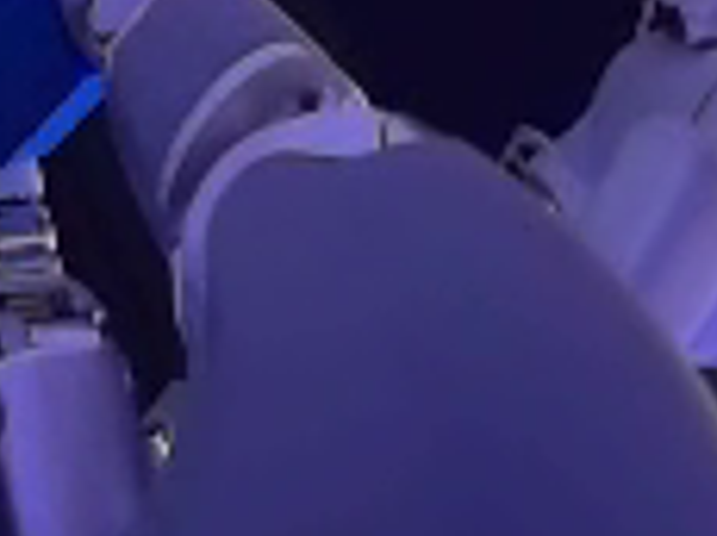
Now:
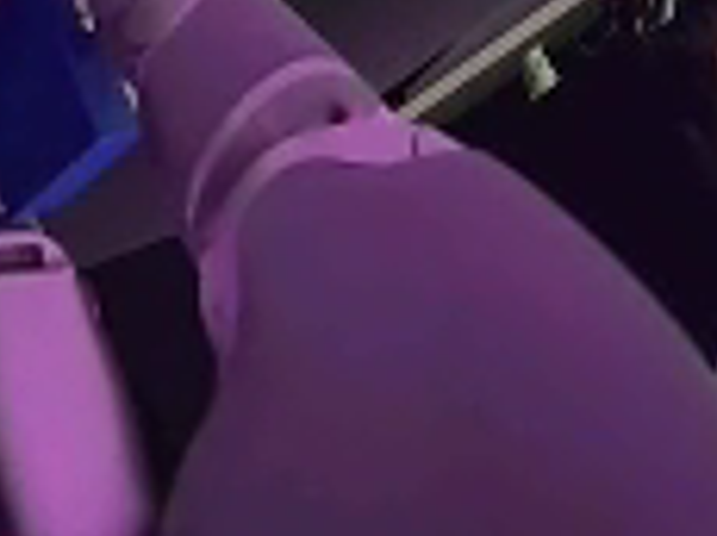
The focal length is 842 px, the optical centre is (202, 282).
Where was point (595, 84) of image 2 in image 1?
out of view
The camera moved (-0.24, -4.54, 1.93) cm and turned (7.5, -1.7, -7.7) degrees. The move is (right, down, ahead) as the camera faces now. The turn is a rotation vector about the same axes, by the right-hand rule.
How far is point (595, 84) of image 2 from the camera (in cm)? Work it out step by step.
Match in image 1: out of view, so can't triangulate
Depth by eye ≈ 207.0 cm
